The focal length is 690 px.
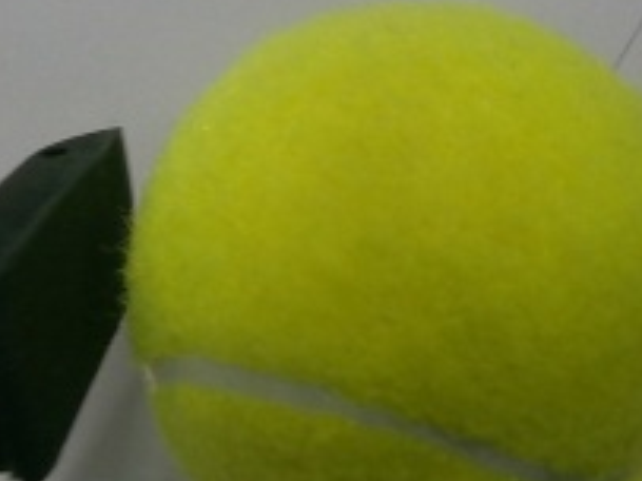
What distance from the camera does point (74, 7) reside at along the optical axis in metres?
0.12

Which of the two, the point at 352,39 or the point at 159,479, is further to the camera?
the point at 159,479

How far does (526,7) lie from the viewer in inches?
5.01

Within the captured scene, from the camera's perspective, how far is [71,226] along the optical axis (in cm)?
8.1

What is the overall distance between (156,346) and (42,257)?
0.02 metres

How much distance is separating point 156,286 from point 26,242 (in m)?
0.02

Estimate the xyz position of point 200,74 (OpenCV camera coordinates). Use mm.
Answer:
(-21, -29, 120)

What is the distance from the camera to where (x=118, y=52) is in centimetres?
12.0

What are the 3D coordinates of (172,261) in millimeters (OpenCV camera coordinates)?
(-14, 2, 64)

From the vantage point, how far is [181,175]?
0.06 m

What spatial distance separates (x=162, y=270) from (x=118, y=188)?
3.3 centimetres

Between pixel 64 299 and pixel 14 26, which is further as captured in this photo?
pixel 14 26

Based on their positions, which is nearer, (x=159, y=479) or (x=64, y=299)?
(x=64, y=299)

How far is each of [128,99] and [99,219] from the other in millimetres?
38

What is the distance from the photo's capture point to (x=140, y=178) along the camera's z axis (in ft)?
0.38

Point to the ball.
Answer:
[419,292]

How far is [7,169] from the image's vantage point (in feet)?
0.38

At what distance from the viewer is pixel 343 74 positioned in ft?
0.20
